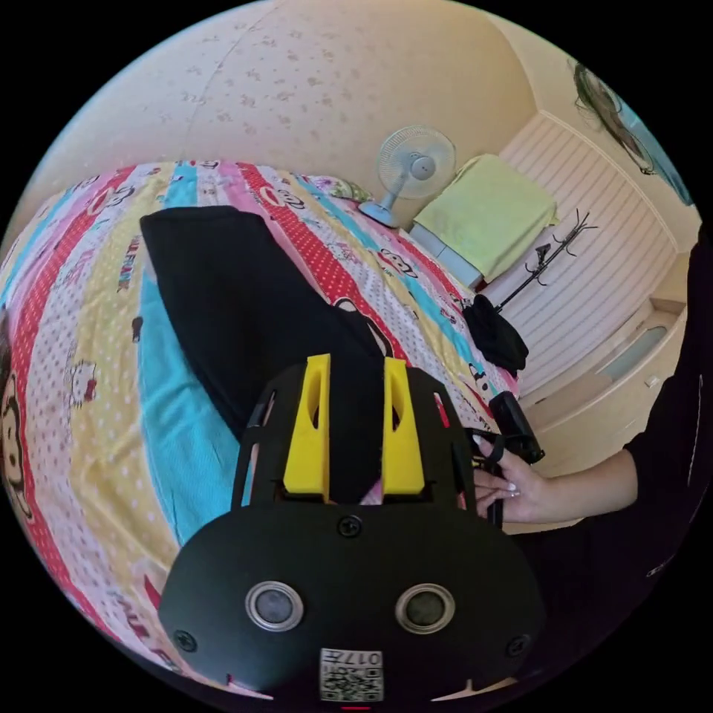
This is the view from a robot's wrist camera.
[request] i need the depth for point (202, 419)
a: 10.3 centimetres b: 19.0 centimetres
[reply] b
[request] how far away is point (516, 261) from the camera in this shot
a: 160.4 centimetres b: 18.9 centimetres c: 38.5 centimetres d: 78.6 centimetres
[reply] a
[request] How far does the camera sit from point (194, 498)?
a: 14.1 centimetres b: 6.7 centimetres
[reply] a
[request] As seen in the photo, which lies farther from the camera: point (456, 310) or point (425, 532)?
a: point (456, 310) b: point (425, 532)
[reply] a
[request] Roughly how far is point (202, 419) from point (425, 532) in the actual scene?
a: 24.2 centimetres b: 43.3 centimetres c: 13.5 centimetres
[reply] a
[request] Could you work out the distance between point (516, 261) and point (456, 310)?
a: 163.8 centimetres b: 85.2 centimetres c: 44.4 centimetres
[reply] a
